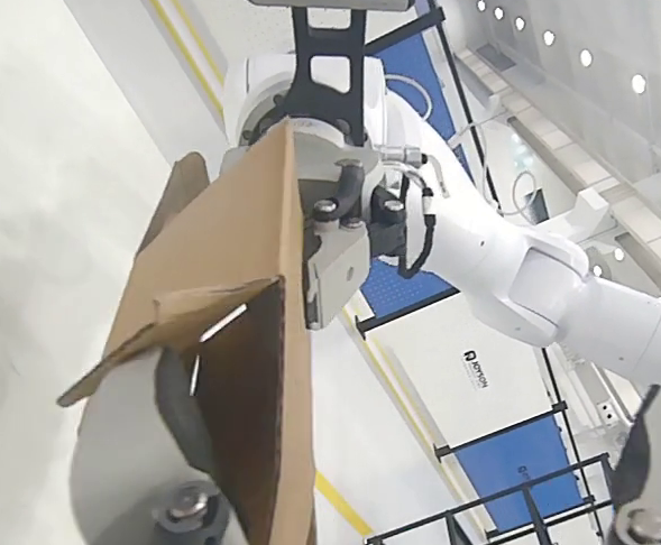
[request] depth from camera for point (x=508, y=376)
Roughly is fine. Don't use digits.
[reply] Three hundred eighty-seven centimetres.
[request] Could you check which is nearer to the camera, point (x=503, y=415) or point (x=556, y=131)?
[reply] Point (x=503, y=415).
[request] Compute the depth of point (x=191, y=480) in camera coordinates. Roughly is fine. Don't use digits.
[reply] Nine centimetres.
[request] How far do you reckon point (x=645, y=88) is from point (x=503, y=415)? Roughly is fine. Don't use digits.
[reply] Three hundred eighty-three centimetres.
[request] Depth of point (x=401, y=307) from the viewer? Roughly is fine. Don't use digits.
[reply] Three hundred sixty centimetres.
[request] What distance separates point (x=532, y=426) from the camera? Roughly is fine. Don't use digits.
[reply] Three hundred eighty-three centimetres.
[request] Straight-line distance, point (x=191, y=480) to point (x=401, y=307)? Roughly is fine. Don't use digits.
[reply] Three hundred fifty-four centimetres.
